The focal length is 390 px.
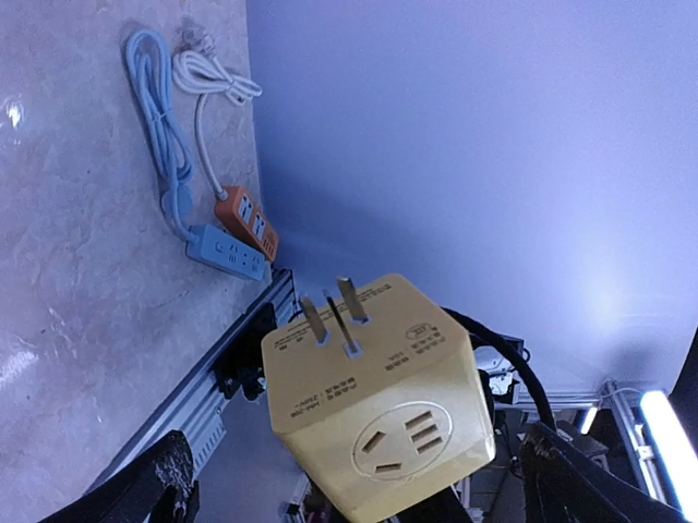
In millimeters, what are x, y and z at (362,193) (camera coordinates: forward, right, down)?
(687, 22, -124)

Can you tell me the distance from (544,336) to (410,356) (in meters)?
0.731

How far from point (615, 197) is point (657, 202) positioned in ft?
0.316

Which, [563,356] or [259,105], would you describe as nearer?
[259,105]

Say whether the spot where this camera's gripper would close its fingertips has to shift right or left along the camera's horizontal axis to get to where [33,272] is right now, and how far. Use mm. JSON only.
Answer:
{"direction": "left", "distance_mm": 258}

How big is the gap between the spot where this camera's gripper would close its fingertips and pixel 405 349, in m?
0.032

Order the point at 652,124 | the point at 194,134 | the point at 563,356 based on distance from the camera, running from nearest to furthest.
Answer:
the point at 194,134 → the point at 652,124 → the point at 563,356

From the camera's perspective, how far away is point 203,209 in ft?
1.592

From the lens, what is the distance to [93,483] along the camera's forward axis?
0.279 m

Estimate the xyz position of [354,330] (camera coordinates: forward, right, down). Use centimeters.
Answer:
(12.1, 0.1, 2.2)

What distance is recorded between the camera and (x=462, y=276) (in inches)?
27.69

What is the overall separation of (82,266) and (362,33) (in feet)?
1.816

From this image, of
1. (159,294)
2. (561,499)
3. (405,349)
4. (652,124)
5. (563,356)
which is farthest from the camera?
(563,356)

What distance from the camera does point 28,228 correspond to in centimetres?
23.3

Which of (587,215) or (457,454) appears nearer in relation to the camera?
(457,454)

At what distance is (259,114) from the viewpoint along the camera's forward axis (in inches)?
26.33

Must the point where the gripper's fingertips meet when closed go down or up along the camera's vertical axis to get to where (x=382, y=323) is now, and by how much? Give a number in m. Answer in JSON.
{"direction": "up", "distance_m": 0.032}

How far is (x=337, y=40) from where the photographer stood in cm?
59.1

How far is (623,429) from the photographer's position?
591 millimetres

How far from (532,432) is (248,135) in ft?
1.960

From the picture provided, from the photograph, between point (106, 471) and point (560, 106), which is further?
point (560, 106)

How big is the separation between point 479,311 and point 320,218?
35.8cm

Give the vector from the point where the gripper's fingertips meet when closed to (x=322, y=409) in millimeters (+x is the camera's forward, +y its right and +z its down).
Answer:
(1, -9, -13)

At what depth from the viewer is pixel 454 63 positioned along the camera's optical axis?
566 mm

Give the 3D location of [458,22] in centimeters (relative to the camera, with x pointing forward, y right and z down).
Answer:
(53.6, 17.9, -39.7)

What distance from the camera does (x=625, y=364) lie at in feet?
2.263

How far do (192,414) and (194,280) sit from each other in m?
0.180
